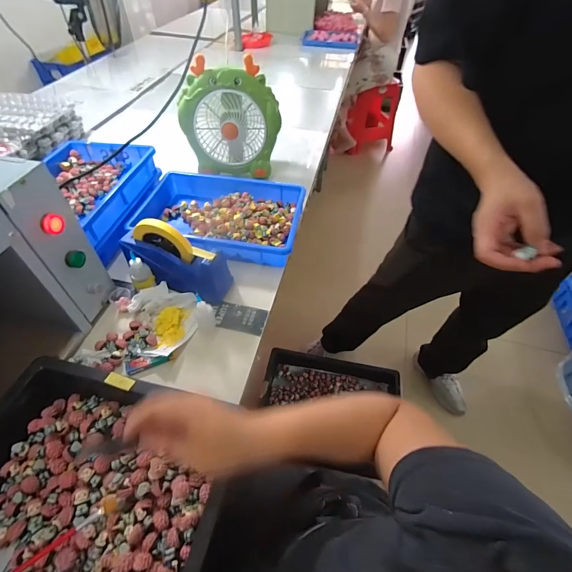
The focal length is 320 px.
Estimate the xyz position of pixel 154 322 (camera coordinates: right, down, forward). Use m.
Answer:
(-0.244, 0.068, 0.595)

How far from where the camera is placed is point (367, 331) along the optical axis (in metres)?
1.14

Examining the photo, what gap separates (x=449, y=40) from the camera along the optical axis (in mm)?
457

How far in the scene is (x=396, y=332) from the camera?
1.49 meters

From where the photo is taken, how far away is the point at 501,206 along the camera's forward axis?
0.39 m

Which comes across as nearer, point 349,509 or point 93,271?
point 349,509

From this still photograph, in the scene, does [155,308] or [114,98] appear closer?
[155,308]

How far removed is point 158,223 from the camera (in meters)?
0.58

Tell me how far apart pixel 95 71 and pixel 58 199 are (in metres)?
1.71

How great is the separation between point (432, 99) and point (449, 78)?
33 mm

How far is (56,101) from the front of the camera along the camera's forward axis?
33.48 inches

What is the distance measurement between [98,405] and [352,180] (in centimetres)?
205.4

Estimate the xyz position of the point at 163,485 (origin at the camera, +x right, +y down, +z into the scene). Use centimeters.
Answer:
(-15.0, 24.5, 39.2)

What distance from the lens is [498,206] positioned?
39.4cm

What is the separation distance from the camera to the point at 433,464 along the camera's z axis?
270 millimetres

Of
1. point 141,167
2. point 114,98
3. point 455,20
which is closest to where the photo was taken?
point 455,20

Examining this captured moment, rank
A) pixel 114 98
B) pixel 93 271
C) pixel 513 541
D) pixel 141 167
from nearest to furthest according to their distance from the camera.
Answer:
1. pixel 513 541
2. pixel 93 271
3. pixel 141 167
4. pixel 114 98

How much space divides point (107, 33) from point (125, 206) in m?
1.54

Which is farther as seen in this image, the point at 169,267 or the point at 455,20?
the point at 169,267

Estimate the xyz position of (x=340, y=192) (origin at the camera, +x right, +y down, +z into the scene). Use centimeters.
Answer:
(37.7, -64.3, 220.5)

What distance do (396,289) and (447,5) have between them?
0.64 metres

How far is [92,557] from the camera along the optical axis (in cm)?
36.6

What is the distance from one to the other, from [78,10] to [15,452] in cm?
193.0
